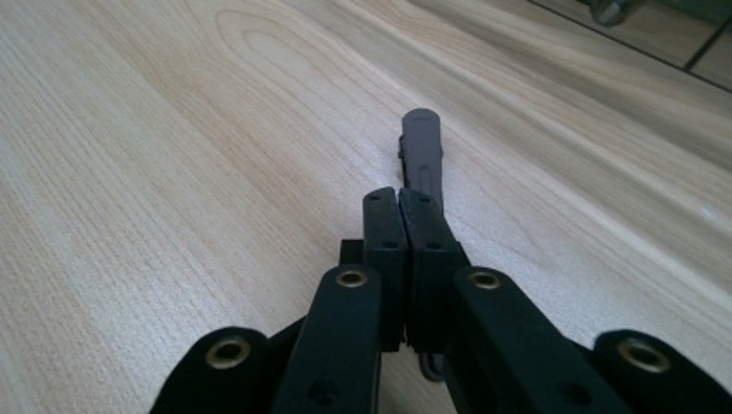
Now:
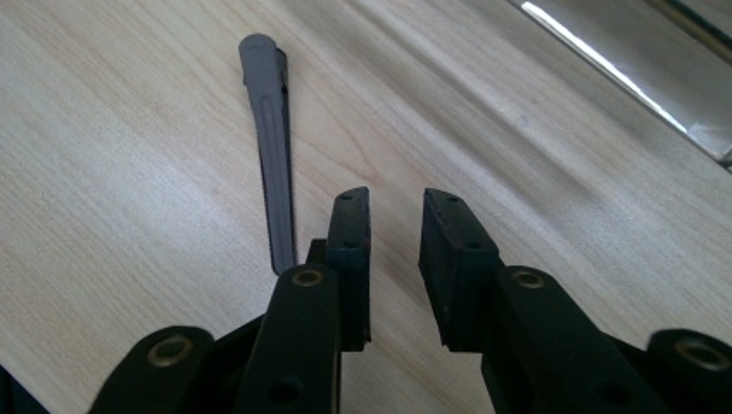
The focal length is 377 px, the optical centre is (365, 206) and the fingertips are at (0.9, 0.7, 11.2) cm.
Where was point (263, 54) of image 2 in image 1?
[427, 126]
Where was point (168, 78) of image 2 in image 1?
[310, 152]
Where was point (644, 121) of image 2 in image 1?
out of view
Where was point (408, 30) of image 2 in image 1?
[557, 125]
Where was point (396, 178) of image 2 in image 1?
[571, 263]
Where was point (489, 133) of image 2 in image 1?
[665, 218]
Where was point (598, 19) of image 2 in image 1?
out of view
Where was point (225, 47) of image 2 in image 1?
[373, 130]
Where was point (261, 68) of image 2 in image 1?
[423, 139]
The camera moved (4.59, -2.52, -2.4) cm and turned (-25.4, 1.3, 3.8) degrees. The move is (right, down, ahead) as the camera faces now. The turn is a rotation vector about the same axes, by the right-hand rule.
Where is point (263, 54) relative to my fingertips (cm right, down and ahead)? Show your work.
In image 1: (427, 126)
Lens distortion: small
Corrected for the turn = (427, 126) rotated by (25.4, -1.3, -3.8) degrees = (418, -86)
Disparity in x = 418 - 263 = 155 px
Pixels from centre = 418 - 365 = 53 px
Depth = (focal length * move right - pixels from centre * move ahead) / disparity = (377 * 4.59 - 53 * (-2.4)) / 155 = (1730.43 - (-127.2)) / 155 = 1857.63 / 155 = 12.0 cm
Right of the camera = (x - centre x) * depth / focal length = (263 - 365) * 12.0 / 377 = -3.2 cm
Down from the camera = (y - centre y) * depth / focal length = (54 - 206) * 12.0 / 377 = -4.8 cm
From the fingertips = (right, down, depth) - fingertips = (-3.2, -4.8, 12.0) - (0.9, 0.7, 11.2) = (-4.1, -5.5, 0.8) cm
Between the fingers? no
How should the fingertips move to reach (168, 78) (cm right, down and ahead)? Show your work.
In image 1: (310, 152)
Lens distortion: small
Corrected for the turn = (310, 152) rotated by (25.4, -1.3, -3.8) degrees = (280, -39)
Disparity in y = -39 - 78 = -117 px
Pixels from centre = -39 - 206 = -245 px
Depth = (focal length * move down - pixels from centre * move ahead) / disparity = (377 * (-2.52) - (-245) * (-2.4)) / (-117) = (-950.04 - 588) / (-117) = -1538.04 / (-117) = 13.1 cm
Right of the camera = (x - centre x) * depth / focal length = (168 - 365) * 13.1 / 377 = -6.8 cm
Down from the camera = (y - centre y) * depth / focal length = (78 - 206) * 13.1 / 377 = -4.4 cm
From the fingertips = (right, down, depth) - fingertips = (-6.8, -4.4, 13.1) - (0.9, 0.7, 11.2) = (-7.7, -5.1, 1.9) cm
Between the fingers? no
